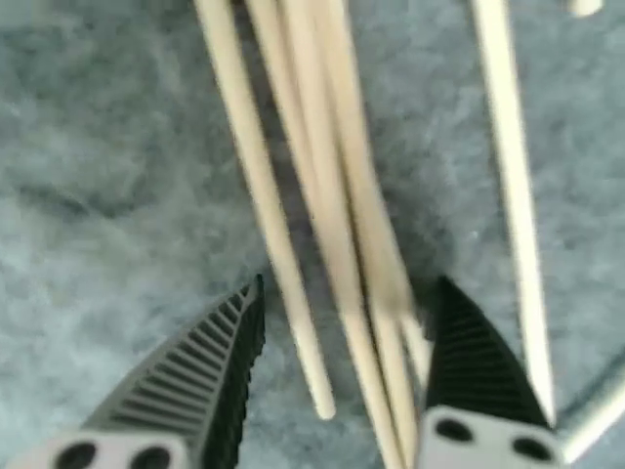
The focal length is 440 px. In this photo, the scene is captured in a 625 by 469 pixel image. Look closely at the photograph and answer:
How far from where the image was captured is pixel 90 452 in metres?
0.071

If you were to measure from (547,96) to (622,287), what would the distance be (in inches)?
2.40

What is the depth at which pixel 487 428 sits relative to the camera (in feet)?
0.239

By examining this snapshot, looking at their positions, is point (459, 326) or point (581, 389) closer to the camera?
point (459, 326)

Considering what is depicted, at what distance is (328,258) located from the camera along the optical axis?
111mm

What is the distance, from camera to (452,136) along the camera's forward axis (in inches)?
3.98

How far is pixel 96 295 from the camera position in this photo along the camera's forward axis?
0.396 feet

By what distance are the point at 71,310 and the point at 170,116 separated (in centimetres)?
6.3

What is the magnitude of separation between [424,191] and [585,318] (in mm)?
64

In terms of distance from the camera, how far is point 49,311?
4.84 inches

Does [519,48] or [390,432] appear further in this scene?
[390,432]

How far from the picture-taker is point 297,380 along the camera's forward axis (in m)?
0.135

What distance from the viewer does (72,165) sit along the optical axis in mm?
104

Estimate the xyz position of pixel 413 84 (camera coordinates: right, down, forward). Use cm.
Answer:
(2.4, -3.1, 9.5)

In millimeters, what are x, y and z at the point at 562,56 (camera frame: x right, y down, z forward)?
(54, -36, 92)

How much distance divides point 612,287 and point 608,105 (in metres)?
0.052

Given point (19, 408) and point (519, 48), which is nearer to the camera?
point (519, 48)

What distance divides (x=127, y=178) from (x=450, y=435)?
87 millimetres

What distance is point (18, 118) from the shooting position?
0.324 feet

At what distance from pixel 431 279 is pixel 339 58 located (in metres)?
0.063

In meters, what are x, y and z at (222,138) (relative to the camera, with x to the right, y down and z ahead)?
(-0.018, -0.021, 0.101)
